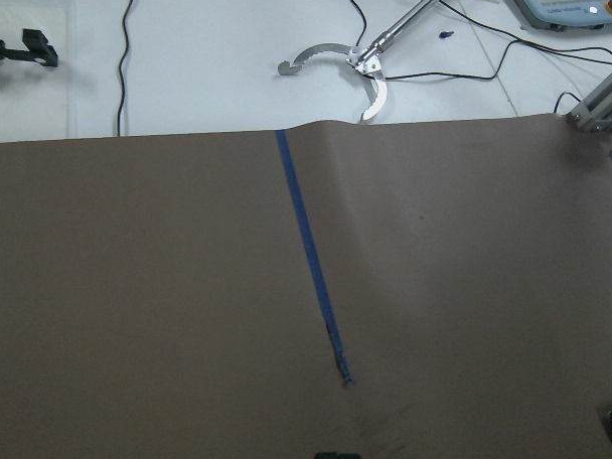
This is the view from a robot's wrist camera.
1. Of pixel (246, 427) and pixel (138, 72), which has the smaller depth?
pixel (246, 427)
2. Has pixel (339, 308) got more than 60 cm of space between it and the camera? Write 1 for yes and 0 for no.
0
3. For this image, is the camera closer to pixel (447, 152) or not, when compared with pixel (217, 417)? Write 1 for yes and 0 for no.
0
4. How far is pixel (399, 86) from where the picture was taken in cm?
68.8
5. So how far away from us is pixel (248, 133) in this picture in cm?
46.4
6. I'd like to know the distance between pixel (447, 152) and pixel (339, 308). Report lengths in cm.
22.2
